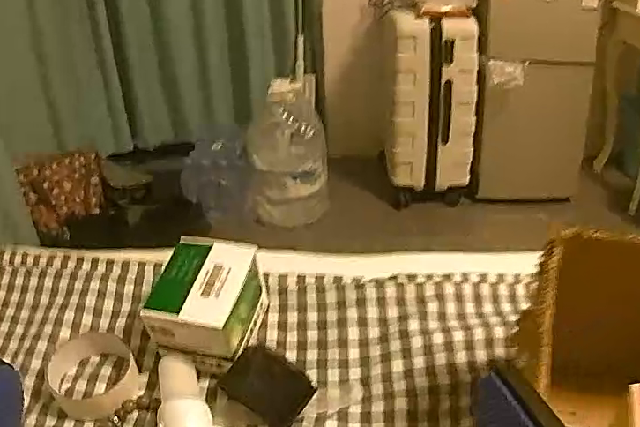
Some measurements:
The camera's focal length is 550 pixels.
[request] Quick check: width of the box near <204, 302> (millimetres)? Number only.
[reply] 93
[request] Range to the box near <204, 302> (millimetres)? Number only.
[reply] 438
